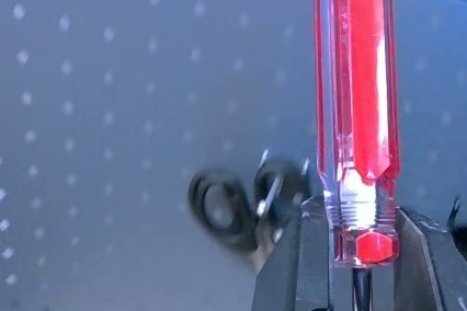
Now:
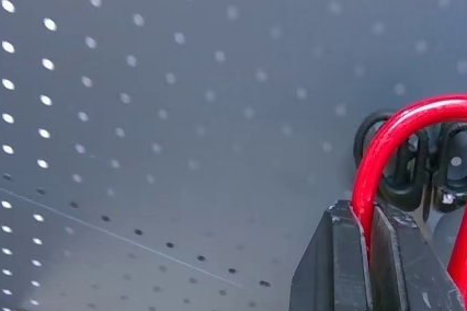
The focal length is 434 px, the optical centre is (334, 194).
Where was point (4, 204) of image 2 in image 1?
out of view
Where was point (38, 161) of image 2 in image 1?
out of view
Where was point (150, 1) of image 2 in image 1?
[13, 126]
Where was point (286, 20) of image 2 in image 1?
[126, 123]
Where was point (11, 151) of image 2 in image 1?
out of view
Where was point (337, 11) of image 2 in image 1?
[163, 110]
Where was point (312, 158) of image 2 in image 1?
[183, 231]
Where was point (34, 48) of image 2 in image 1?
out of view
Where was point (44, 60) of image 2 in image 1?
out of view
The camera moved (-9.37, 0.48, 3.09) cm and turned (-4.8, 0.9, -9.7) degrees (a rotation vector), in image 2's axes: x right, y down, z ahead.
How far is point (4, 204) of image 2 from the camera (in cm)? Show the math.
Match in image 1: out of view, so can't triangulate
Depth: about 31.3 cm
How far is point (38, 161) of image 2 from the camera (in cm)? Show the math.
Match in image 1: out of view, so can't triangulate
Depth: about 29.0 cm
